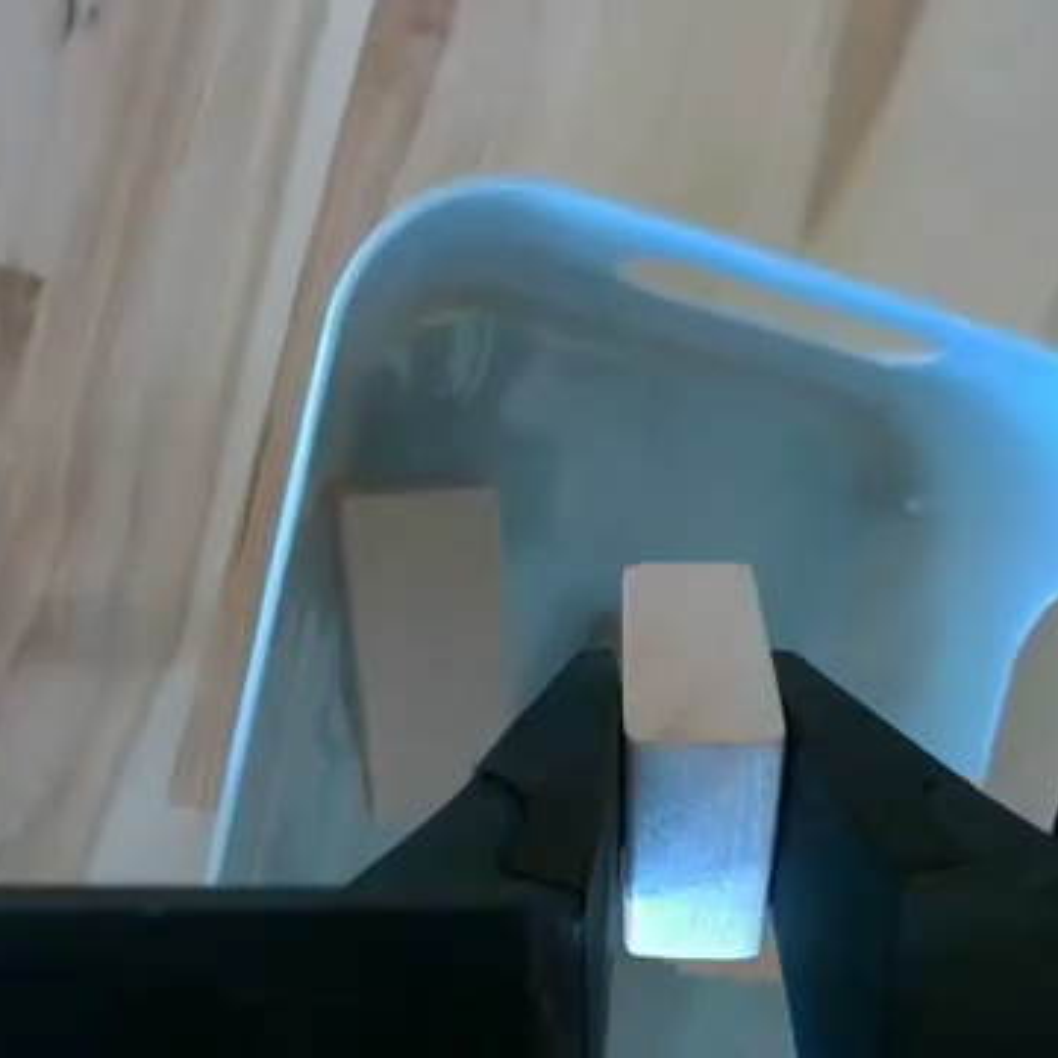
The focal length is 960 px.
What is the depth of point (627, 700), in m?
0.089
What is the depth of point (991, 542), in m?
0.192
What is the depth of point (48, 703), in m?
0.191
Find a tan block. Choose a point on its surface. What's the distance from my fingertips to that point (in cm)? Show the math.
Where the fingertips would meet: pixel (688, 704), depth ~ 11.0 cm
Tan block: pixel (697, 692), depth ~ 9.0 cm
Ahead = object depth - fingertip depth = 9.0 - 11.0 = -2.0 cm
Right of the fingertips ~ -0.1 cm
Down from the fingertips ~ -0.4 cm
Total distance = sqrt(ahead**2 + right**2 + down**2) = sqrt((-2.0)**2 + (-0.1)**2 + (-0.4)**2) = 2.0 cm
